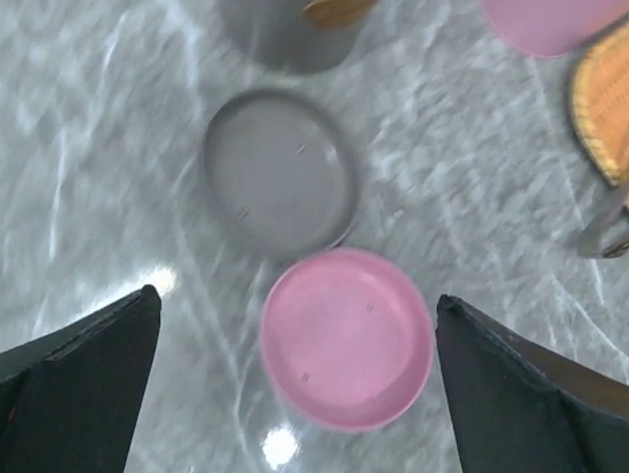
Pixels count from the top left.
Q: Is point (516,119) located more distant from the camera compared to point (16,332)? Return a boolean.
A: true
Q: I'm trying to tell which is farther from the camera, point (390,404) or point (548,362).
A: point (390,404)
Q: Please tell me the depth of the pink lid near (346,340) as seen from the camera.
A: Its depth is about 34.4 centimetres.
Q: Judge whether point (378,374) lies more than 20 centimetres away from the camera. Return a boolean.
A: true
